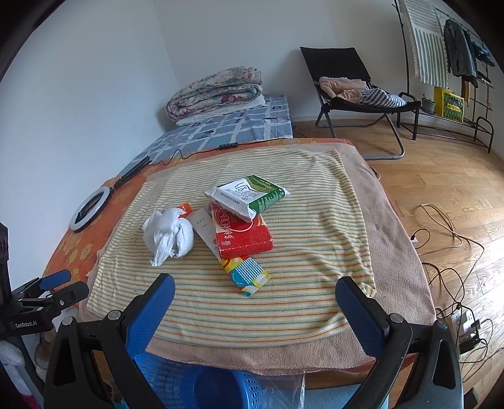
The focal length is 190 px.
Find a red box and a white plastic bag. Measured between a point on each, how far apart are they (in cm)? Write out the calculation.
Red box: pixel (238, 238), depth ≈ 27.5 cm
White plastic bag: pixel (168, 235), depth ≈ 29.2 cm
Difference in the image plane ≈ 11.6 cm
Depth difference = 29.2 - 27.5 = 1.7 cm
Total distance = √(difference in the image plane² + depth difference²) = √(11.6² + 1.7²) = 11.7 cm
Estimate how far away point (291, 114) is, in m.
1.642
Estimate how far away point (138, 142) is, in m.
1.081
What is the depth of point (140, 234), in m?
0.383
